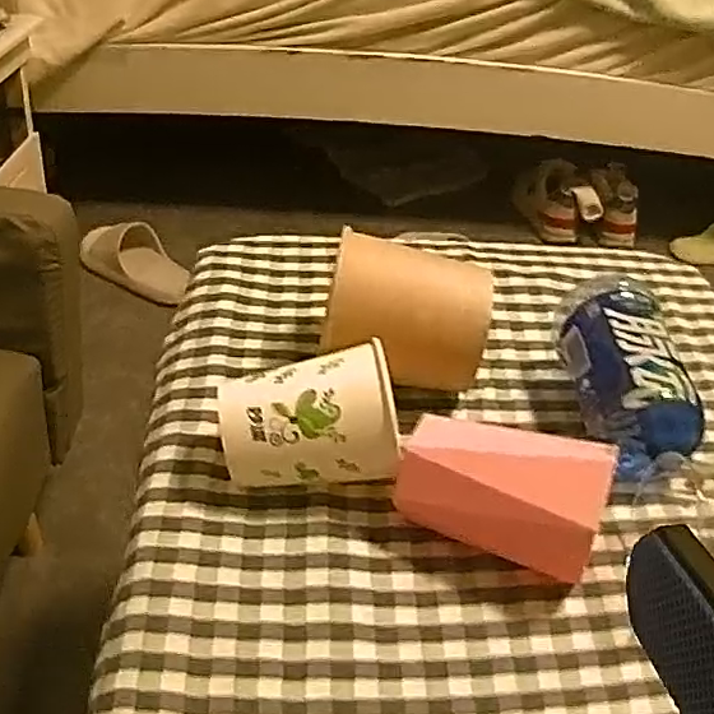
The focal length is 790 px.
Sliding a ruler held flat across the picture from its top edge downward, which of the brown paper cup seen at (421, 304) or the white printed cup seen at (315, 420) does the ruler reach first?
the brown paper cup
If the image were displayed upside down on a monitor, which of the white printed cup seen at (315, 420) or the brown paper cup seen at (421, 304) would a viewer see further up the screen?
the white printed cup
